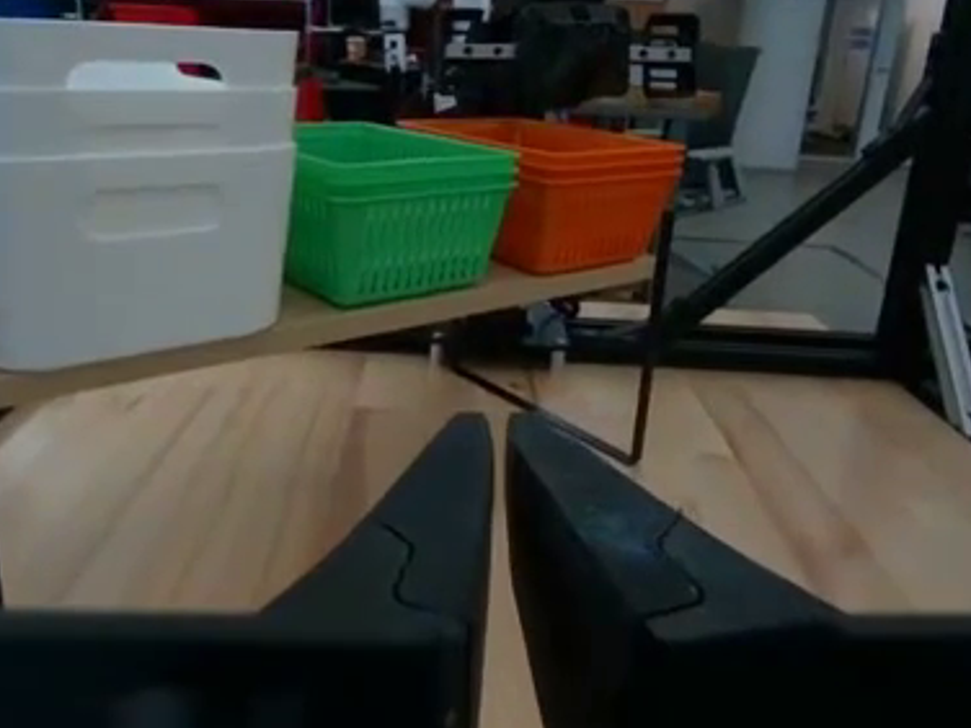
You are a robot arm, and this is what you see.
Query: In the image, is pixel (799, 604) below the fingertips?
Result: Yes.
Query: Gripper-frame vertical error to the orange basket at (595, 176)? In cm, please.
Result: Move 3.2 cm down.
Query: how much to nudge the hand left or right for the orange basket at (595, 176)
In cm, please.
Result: 7.8 cm right, approximately.
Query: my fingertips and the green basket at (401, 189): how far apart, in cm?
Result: That's about 29.8 cm.
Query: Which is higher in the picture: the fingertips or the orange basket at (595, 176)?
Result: In the picture, the orange basket at (595, 176) appears higher than the fingertips.
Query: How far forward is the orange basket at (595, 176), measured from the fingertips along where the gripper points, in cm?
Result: Close to 36.3 cm.
